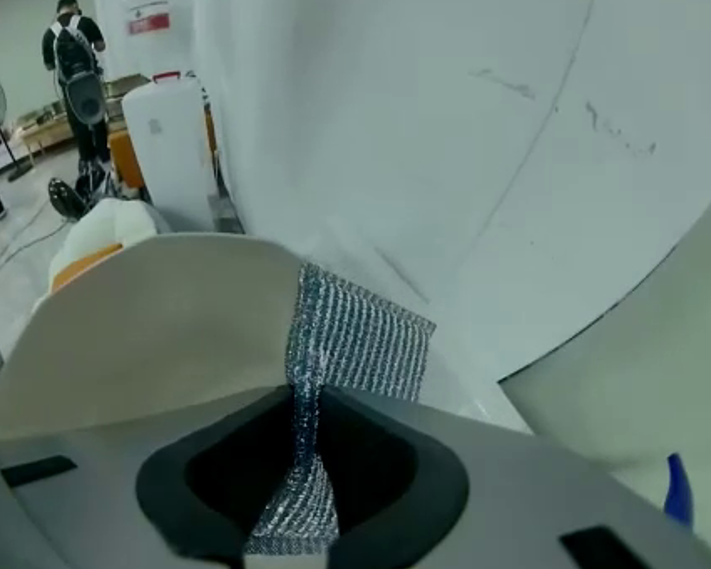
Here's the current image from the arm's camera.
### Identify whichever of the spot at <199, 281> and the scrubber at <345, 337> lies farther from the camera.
the spot at <199, 281>

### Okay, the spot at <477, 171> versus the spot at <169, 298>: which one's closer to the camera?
the spot at <477, 171>

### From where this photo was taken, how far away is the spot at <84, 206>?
100.5 cm

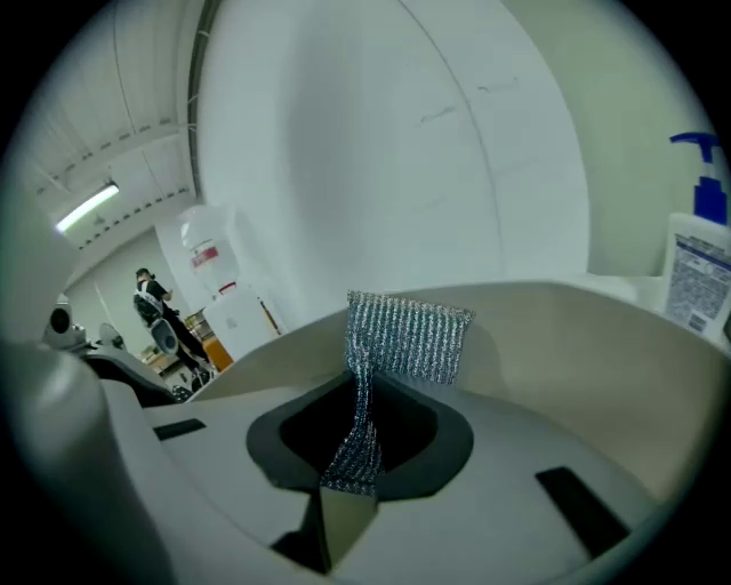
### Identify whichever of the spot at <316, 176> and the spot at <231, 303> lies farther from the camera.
the spot at <231, 303>

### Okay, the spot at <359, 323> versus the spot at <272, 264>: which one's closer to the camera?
the spot at <359, 323>

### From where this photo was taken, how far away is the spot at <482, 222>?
16.0 cm

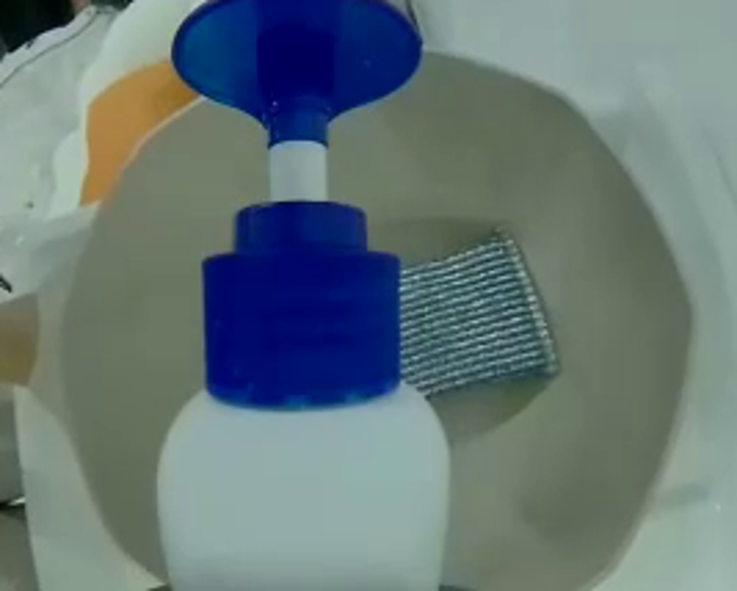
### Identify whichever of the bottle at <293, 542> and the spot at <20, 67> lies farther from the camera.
the spot at <20, 67>

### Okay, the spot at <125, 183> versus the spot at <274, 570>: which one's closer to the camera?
the spot at <274, 570>

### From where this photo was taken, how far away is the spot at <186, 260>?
23.4 cm

